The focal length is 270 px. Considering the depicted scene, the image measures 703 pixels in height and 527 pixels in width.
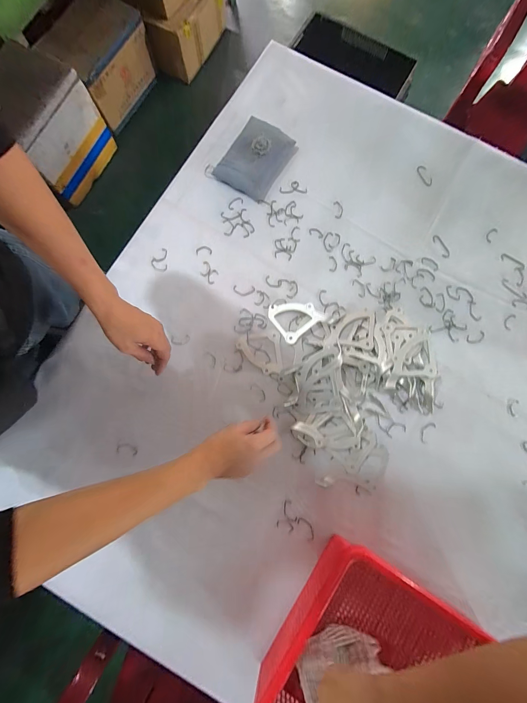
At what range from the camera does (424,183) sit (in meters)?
0.598

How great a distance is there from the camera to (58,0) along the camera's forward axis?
1.119 metres

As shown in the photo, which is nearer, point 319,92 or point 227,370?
point 227,370

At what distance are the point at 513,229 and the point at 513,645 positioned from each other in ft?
2.314

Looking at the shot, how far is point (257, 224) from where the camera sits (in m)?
0.583

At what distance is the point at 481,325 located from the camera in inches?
22.04

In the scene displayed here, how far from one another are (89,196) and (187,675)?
1.687m

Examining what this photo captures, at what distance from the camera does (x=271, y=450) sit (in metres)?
0.389

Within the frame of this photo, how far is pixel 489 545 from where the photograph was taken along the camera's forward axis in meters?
0.504

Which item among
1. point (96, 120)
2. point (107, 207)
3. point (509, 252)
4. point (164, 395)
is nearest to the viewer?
point (164, 395)

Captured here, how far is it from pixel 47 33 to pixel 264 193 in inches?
53.93

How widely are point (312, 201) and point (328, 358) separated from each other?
0.349m

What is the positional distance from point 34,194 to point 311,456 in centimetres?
54.4

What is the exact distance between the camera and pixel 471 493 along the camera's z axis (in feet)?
1.661

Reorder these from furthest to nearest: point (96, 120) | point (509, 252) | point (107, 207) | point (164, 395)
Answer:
point (107, 207) > point (96, 120) > point (509, 252) > point (164, 395)

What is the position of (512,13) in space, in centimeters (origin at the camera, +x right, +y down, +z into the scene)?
(65.5, -88.6, 71.2)

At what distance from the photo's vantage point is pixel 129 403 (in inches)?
20.35

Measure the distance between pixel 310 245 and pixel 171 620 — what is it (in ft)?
2.455

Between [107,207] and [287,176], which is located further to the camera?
[107,207]

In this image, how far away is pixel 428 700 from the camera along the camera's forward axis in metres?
0.251

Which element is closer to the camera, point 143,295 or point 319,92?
point 143,295

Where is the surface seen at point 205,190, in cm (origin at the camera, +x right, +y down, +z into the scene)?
(-12.7, -35.3, 59.4)

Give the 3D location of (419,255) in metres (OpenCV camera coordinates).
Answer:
(0.332, -0.203, 0.577)
